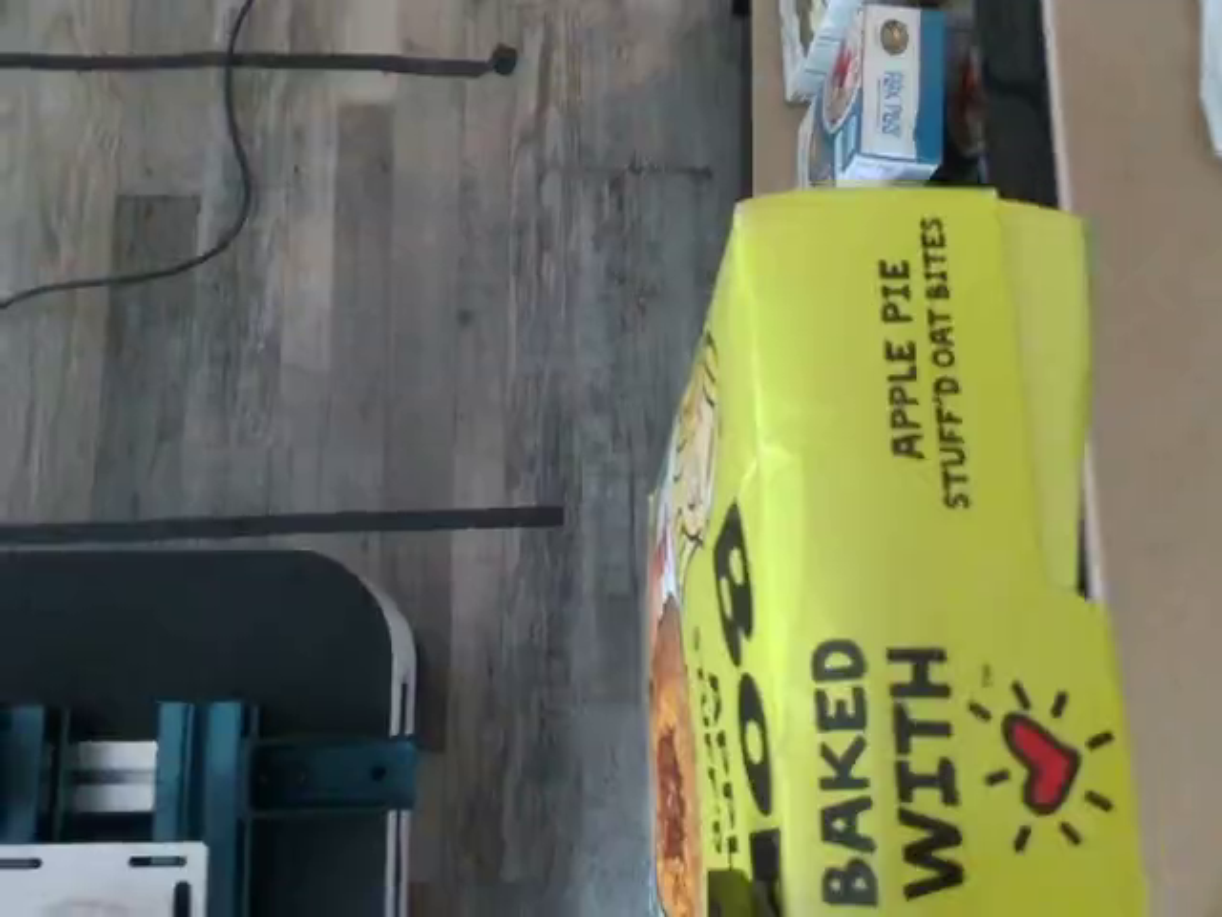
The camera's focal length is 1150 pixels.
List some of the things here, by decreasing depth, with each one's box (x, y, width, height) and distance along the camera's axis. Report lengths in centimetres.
- blue and white box: [798, 4, 149, 183], 86.5 cm
- teal metal bracket: [0, 701, 416, 216], 62.8 cm

